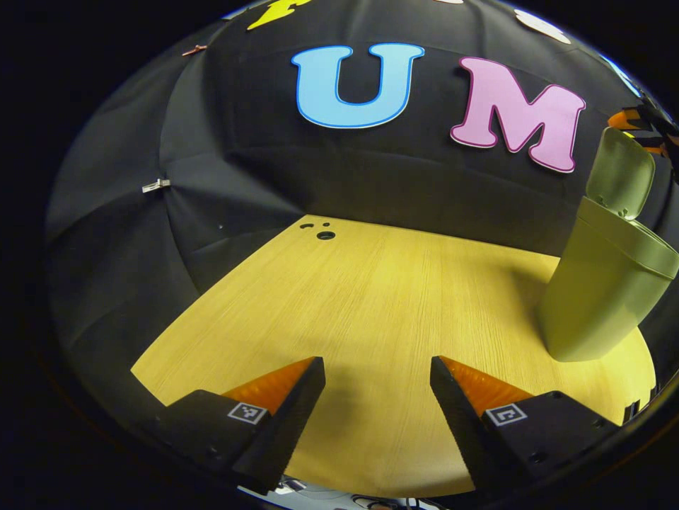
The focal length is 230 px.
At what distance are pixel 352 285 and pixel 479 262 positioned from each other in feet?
1.16

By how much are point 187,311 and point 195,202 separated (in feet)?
1.38

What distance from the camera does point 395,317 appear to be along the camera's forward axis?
0.37 m

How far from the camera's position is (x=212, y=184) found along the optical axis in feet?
2.02

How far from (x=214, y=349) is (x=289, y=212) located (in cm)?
55.1

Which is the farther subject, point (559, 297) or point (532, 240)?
point (532, 240)

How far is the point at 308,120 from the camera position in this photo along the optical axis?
50.4 centimetres

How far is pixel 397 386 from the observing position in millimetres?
253

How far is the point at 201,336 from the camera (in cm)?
32.0

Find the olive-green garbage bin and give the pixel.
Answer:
(605, 290)

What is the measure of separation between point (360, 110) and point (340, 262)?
433mm

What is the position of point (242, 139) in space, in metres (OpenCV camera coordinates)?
(-0.318, -0.401, 0.579)

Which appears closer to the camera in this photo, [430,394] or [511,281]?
[430,394]

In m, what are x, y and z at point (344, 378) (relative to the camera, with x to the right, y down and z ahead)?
(-0.001, 0.192, 0.270)

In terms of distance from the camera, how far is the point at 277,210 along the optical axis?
726 millimetres

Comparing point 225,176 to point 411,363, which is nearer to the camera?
point 411,363

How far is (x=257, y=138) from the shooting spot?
570 millimetres

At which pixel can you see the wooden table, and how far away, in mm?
(361, 298), 421 mm

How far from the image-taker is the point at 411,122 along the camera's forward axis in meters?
0.44
